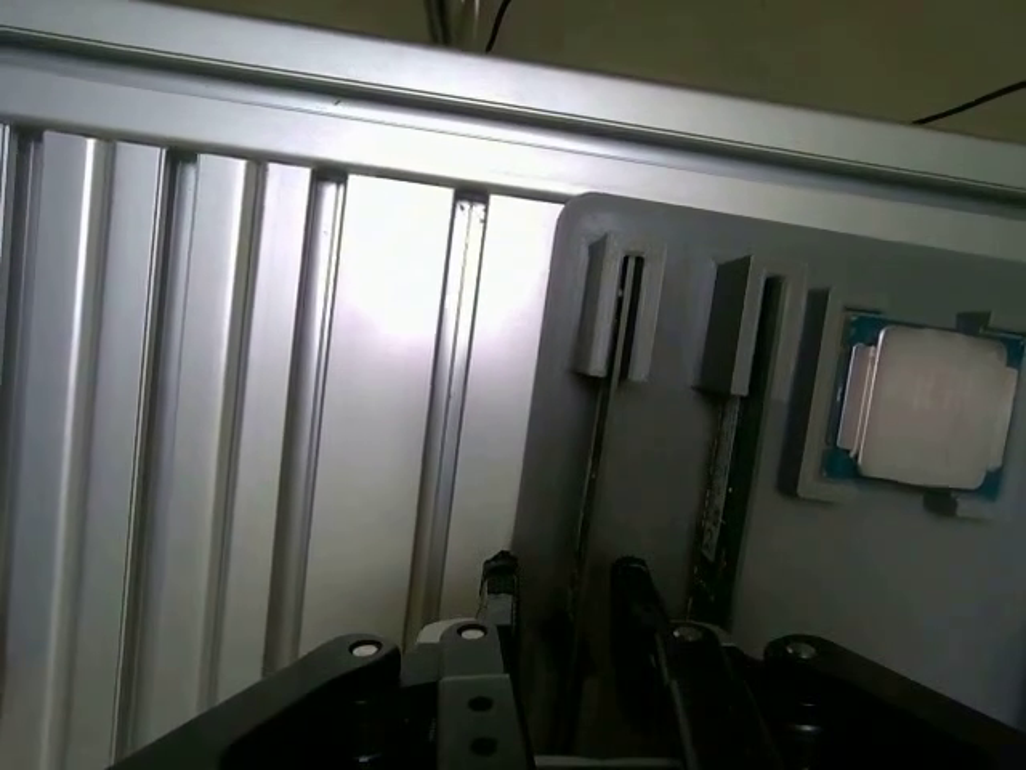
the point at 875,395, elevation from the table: 2.0 cm
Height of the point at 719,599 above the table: 2.6 cm
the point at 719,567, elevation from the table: 2.5 cm
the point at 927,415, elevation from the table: 2.0 cm
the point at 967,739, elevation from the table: 11.1 cm
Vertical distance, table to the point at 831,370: 1.7 cm
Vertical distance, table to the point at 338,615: 0.0 cm
